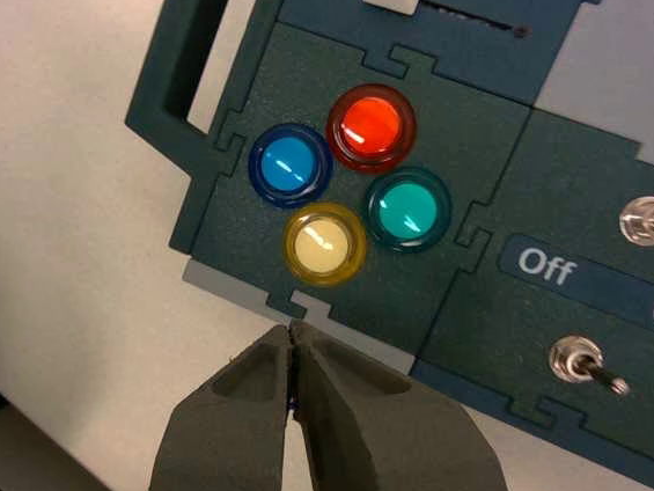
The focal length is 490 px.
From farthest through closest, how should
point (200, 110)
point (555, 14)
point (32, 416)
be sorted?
point (32, 416)
point (200, 110)
point (555, 14)

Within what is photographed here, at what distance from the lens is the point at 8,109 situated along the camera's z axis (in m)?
0.295

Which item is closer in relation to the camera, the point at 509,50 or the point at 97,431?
the point at 509,50

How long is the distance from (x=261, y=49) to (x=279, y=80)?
0.048ft

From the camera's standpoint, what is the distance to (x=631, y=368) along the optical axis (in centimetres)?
19.0

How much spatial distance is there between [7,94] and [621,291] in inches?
13.63

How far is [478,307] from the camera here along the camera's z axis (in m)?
0.193

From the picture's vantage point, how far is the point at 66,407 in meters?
0.306

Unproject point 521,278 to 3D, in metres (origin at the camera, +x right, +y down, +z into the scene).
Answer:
(0.070, 0.012, 0.191)

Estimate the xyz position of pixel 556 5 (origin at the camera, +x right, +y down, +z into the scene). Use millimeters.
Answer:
(78, -83, 184)

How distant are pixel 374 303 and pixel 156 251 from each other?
15.7cm

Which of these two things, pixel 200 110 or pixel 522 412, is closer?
pixel 522 412

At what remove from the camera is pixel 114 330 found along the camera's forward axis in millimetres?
299

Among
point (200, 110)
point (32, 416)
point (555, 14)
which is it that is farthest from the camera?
point (32, 416)

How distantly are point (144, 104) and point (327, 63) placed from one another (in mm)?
77

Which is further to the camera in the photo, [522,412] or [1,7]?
[1,7]

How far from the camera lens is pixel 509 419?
0.641 feet

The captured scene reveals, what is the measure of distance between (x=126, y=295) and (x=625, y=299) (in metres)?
0.254

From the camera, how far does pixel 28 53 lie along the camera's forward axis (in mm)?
291

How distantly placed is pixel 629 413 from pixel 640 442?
1.1cm

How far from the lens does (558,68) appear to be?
185 millimetres

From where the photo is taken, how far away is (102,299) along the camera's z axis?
29.8cm

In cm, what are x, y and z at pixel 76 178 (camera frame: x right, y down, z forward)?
(-15.8, -4.3, 29.4)
